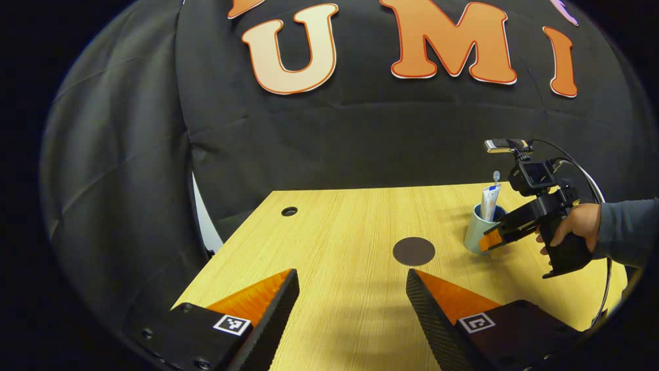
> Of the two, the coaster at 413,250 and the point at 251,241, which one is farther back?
point at 251,241
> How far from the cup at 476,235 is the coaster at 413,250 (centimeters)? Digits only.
15.8
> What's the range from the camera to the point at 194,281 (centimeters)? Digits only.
42.2
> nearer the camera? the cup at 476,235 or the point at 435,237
cup at 476,235
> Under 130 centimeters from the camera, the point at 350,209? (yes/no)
Yes
